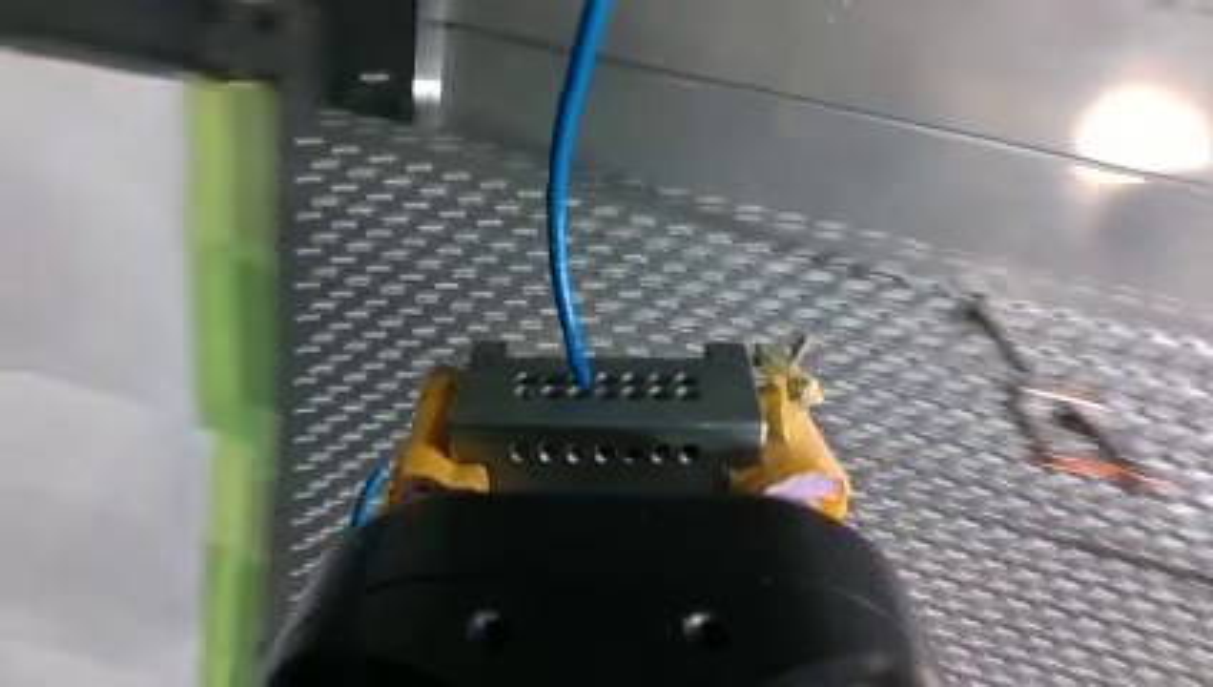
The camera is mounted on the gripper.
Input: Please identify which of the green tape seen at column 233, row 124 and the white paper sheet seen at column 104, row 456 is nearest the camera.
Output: The green tape
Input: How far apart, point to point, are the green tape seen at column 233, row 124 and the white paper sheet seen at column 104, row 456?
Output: 25.2cm
